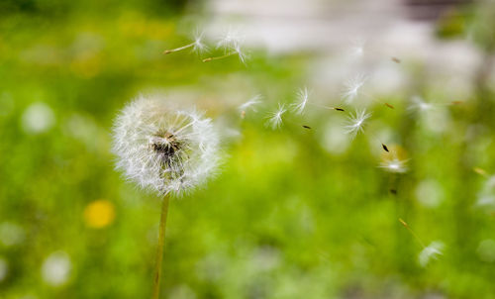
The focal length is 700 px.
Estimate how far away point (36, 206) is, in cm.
64.0
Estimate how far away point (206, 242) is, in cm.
61.9
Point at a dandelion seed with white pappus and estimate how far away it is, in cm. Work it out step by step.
Position in the image: (230, 53)
Endpoints: (203, 59), (244, 51)
Span in pixels = √((244 - 203)² + (59 - 51)²) = 42 px
Actual span ≈ 2.0 cm
Depth = focal length × actual span / span in pixels = 700 × 2.0 / 42 = 33.3 cm
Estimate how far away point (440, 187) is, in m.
0.672
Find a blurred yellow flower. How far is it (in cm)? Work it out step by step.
Position in the image: (99, 214)
Endpoints: (84, 221), (113, 206)
Span in pixels = √((113 - 84)² + (221 - 206)²) = 33 px
Actual span ≈ 2.8 cm
Depth = focal length × actual span / span in pixels = 700 × 2.8 / 33 = 59.4 cm
